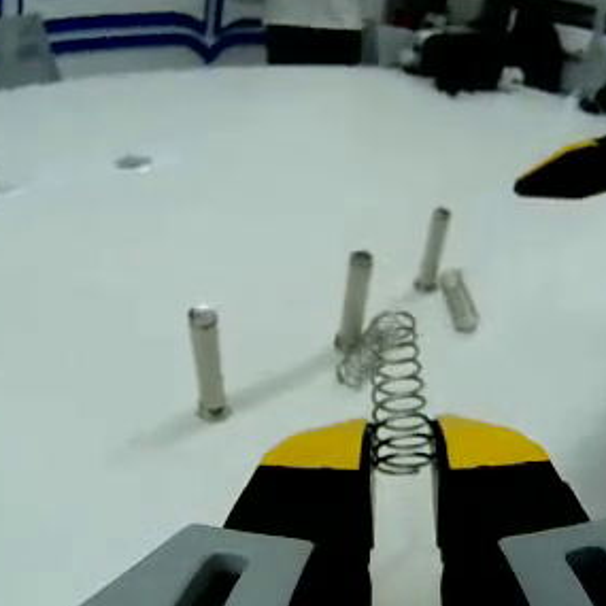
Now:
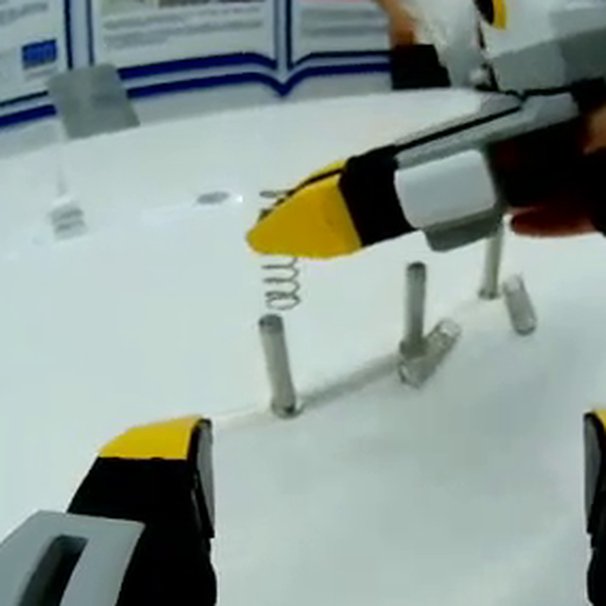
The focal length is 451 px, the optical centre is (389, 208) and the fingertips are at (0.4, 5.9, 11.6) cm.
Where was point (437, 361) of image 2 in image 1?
[373, 359]
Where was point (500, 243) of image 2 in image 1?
[443, 234]
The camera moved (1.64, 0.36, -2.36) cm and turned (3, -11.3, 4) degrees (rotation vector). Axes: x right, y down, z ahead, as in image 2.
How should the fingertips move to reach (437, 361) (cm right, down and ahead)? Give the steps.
Same point in image 1: (373, 359)
Lens distortion: small
With the camera's turn undone = (373, 359) rotated by (-3, 11.3, -4) degrees = (475, 386)
Parallax in x = 475 - 437 = 38 px
Pixels from centre = 475 - 389 = 86 px
Depth = (focal length * move right - pixels from centre * move ahead) / parallax = (451 * 1.64 - 86 * (-2.36)) / 38 = (739.64 - (-202.96)) / 38 = 942.6 / 38 = 24.8 cm
Right of the camera ≈ 2.8 cm
Down from the camera ≈ 8.8 cm
From the fingertips = (right, down, depth) - fingertips = (2.8, 8.8, 24.8) - (0.4, 5.9, 11.6) = (2.4, 2.9, 13.2) cm
Between the fingers? no
